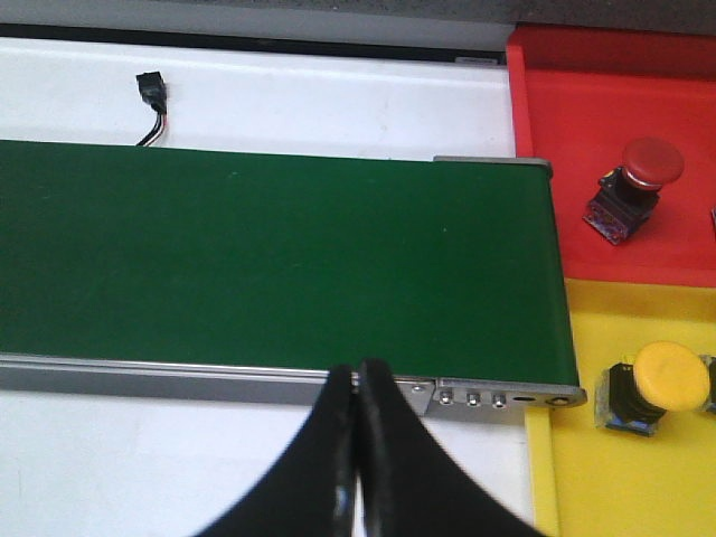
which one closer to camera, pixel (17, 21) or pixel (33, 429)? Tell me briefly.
Pixel (33, 429), I think.
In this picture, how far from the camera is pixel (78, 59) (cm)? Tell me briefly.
Looks like 51.3 cm.
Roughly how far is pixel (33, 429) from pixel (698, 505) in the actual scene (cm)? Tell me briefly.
Roughly 40.6 cm.
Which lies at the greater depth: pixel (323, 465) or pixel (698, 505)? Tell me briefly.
Looks like pixel (698, 505).
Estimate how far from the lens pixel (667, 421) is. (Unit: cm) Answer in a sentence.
I'd estimate 34.8 cm.
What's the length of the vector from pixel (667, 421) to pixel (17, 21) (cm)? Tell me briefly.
About 63.3 cm, straight-line.
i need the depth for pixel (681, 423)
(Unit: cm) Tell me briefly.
Roughly 34.7 cm.
